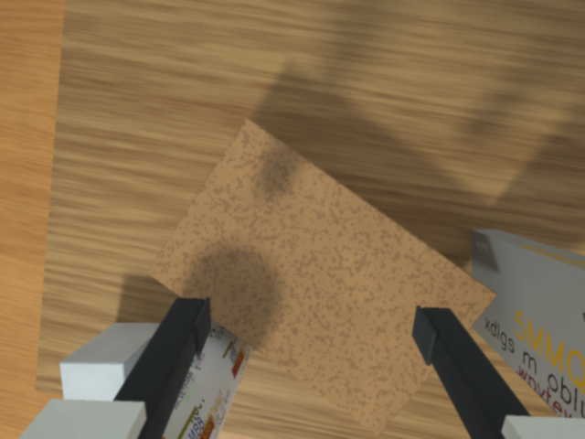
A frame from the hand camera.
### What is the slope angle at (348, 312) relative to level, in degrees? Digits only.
0

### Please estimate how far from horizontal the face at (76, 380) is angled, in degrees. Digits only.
0

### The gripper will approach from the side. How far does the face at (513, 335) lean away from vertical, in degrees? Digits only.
0

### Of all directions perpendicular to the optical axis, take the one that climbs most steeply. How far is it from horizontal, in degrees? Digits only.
8

